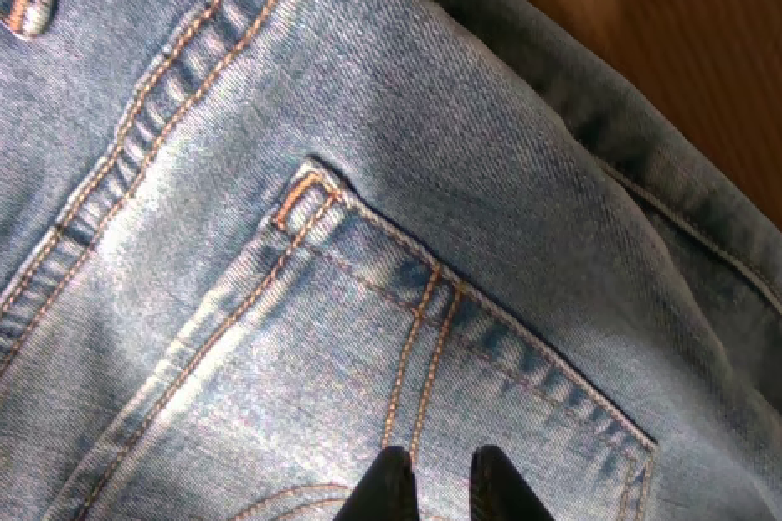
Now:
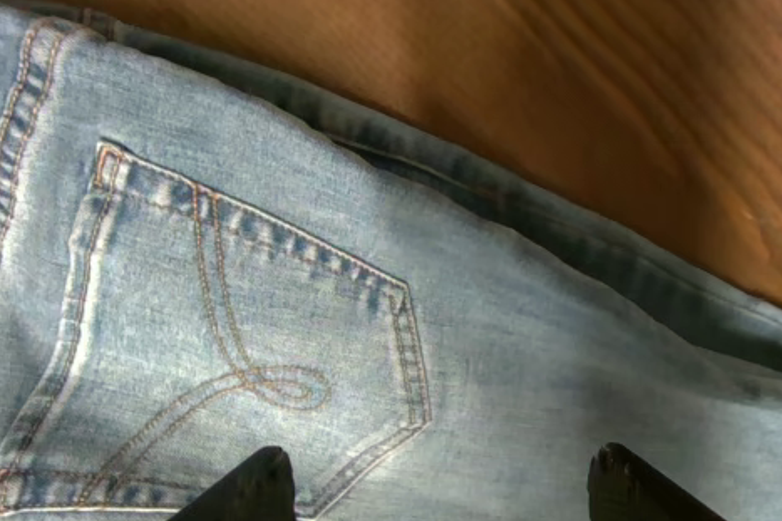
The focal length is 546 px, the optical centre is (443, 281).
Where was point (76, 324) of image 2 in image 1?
[183, 372]
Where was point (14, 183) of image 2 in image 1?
[148, 157]
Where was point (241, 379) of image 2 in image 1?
hidden
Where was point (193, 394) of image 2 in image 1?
[313, 489]
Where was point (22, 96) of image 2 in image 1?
[204, 33]
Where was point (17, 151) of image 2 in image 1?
[168, 119]
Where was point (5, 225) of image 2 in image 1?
[119, 203]
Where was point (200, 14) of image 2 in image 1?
out of view
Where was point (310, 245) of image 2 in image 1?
[565, 381]
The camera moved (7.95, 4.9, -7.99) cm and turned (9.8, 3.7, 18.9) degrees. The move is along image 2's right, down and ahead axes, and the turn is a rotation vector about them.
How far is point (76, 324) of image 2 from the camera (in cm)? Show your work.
In image 1: (183, 372)
Lens distortion: small
Without the rotation = (183, 372) rotated by (-9.8, -3.7, -18.9) degrees = (186, 570)
Disparity in y = 570 - 324 = 246 px
Pixels from centre = 570 - 281 = 289 px
Depth = (focal length * move down - pixels from centre * move ahead) / disparity = (546 * 4.9 - 289 * (-7.99)) / 246 = (2675.4 - (-2309.11)) / 246 = 4984.51 / 246 = 20.3 cm
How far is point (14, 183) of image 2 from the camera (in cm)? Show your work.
In image 1: (148, 157)
Lens distortion: small
Without the rotation = (148, 157) rotated by (-9.8, -3.7, -18.9) degrees = (94, 358)
Disparity in y = 358 - 183 = 175 px
Pixels from centre = 358 - 281 = 77 px
Depth = (focal length * move down - pixels from centre * move ahead) / disparity = (546 * 4.9 - 77 * (-7.99)) / 175 = (2675.4 - (-615.23)) / 175 = 3290.63 / 175 = 18.8 cm
